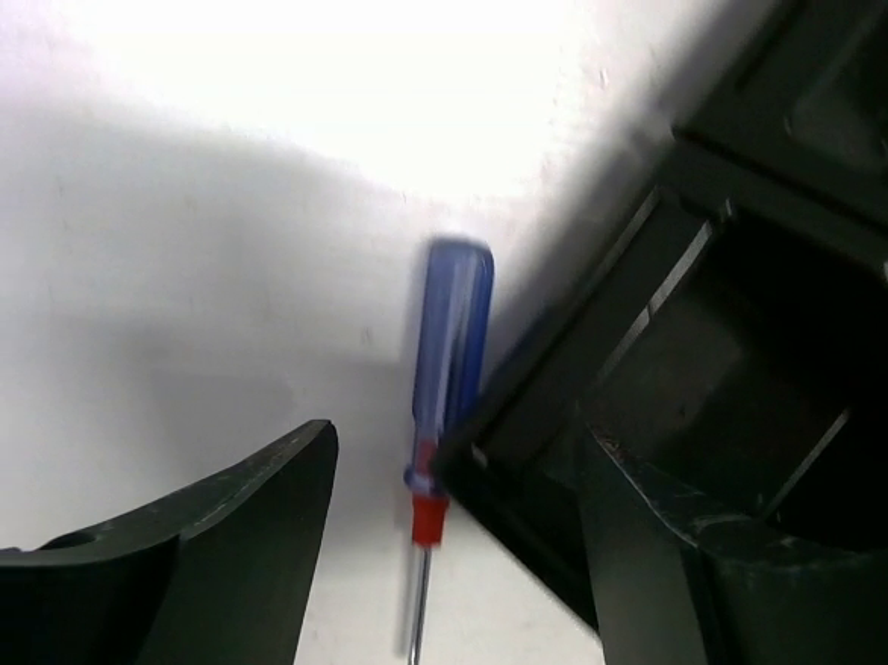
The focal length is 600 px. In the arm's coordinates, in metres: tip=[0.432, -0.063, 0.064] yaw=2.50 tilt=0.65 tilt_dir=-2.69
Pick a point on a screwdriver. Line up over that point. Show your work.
Screwdriver: at (459, 264)
Spot straight below the gripper: (408, 377)
Offset right in the image ≈ 0.013 m
Offset up in the image ≈ 0.038 m
Image right, in the arm's axes = (cos(yaw), sin(yaw)) = (cos(2.50), sin(2.50)) = (-0.801, 0.598)
Image up, in the arm's axes = (-sin(yaw), cos(yaw)) = (-0.598, -0.801)
Move = offset right × image right + offset up × image up = 0.013 × (-0.801, 0.598) + 0.038 × (-0.598, -0.801) = (-0.033, -0.023) m
Goal = tip + move = (0.432, -0.063) + (-0.033, -0.023) = (0.399, -0.086) m
Length of the move = √((-0.033)² + (-0.023)²) = 0.040 m
Lined up to begin with (within 0.02 m)? 0.040 ≥ 0.02, so no
